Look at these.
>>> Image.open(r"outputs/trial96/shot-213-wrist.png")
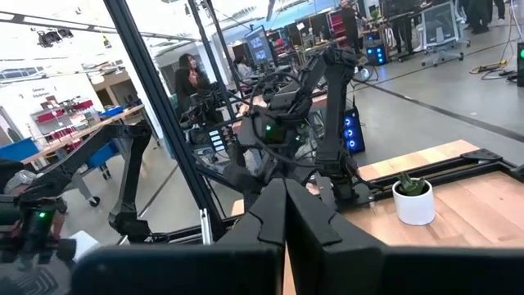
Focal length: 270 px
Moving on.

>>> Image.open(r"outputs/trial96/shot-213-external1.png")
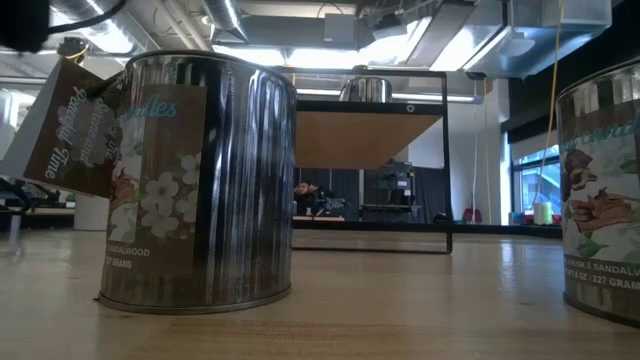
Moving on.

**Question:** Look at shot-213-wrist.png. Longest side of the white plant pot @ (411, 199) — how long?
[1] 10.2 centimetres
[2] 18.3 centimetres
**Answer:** 1

